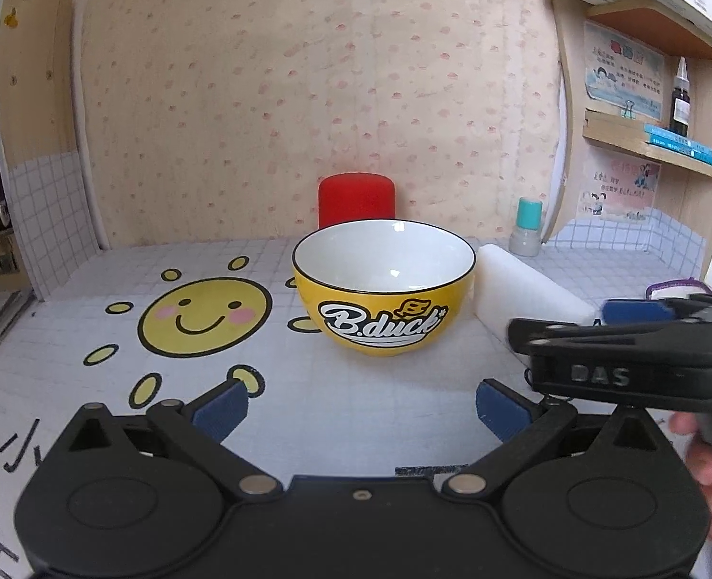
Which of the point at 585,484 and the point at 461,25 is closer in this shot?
the point at 585,484

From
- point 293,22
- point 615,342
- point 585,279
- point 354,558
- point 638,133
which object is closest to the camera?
point 354,558

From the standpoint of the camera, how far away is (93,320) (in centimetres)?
26.4

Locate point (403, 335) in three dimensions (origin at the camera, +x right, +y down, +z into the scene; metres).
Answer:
(0.026, 0.025, 0.191)

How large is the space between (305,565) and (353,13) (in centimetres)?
40.1

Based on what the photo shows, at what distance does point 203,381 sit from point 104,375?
0.275ft

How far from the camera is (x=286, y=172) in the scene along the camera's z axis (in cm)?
37.8

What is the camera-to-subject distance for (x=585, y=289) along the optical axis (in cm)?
30.3

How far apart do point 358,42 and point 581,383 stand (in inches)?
13.99

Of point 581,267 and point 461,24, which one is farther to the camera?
point 581,267

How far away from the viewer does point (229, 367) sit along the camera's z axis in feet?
0.727

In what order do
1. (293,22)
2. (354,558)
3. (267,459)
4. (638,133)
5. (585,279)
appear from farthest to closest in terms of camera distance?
(585,279), (293,22), (638,133), (267,459), (354,558)

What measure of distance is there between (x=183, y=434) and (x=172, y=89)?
38.8 centimetres

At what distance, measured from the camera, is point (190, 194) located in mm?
385

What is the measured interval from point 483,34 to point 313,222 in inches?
11.51

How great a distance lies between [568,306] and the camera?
0.179 m

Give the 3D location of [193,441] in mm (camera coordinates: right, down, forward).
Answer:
(-38, 35, 72)

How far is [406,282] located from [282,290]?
0.366 feet

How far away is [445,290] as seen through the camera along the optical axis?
7.17 inches

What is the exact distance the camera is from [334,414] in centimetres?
19.1

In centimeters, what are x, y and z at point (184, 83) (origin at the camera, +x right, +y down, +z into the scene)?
(-18.9, -22.7, 31.1)

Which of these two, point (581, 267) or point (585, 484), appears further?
point (581, 267)

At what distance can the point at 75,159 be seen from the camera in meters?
0.332
